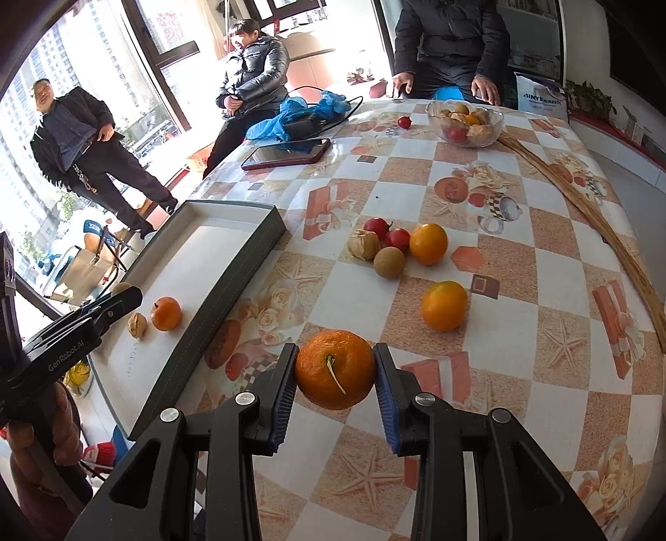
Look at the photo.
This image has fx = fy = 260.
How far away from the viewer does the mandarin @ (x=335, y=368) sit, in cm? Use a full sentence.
From where the picture was taken, the mandarin @ (x=335, y=368) is about 9.8 centimeters away.
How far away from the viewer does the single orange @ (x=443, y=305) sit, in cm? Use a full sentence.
From where the picture was taken, the single orange @ (x=443, y=305) is about 16.3 centimeters away.
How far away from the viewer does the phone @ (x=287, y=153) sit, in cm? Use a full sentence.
From where the picture was taken, the phone @ (x=287, y=153) is about 39.6 centimeters away.
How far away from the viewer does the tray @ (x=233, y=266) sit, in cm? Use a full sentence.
From where the picture was taken, the tray @ (x=233, y=266) is about 23.1 centimeters away.
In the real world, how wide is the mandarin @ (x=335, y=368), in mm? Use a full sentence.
The breadth of the mandarin @ (x=335, y=368) is about 35 millimeters.
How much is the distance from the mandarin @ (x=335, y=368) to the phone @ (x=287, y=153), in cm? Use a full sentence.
In the real scene, the mandarin @ (x=335, y=368) and the phone @ (x=287, y=153) are separated by 40.4 centimeters, point to point.
